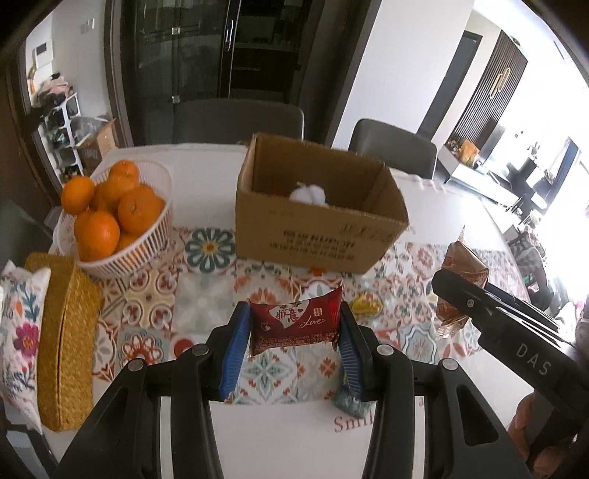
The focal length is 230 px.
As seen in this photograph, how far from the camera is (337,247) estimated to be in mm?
328

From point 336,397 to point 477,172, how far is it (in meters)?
3.037

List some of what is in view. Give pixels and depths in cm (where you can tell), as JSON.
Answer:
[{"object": "floral cloth", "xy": [18, 332]}, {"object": "woven yellow box", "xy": [64, 339]}, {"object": "red snack packet", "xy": [295, 322], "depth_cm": 10.7}, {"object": "open cardboard box", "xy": [317, 243], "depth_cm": 32.3}]

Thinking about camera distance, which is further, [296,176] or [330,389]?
[296,176]

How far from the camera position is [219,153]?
0.533 meters

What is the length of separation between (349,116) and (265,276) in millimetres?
1339

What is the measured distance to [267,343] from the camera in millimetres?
109

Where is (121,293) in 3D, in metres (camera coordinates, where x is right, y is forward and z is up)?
(-0.284, 0.295, -0.071)

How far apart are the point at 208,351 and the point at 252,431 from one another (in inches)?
10.34

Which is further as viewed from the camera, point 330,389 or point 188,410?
point 330,389

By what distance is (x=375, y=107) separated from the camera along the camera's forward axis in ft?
3.903

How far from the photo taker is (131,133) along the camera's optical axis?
4.032ft

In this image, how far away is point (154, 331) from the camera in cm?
27.8

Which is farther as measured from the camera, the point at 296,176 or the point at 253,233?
the point at 296,176

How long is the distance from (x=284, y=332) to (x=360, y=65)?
1.454 meters

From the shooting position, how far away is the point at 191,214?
408mm

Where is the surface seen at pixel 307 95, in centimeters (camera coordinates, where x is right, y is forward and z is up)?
(11.1, 132.8, 109.0)

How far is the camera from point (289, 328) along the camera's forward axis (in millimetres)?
106
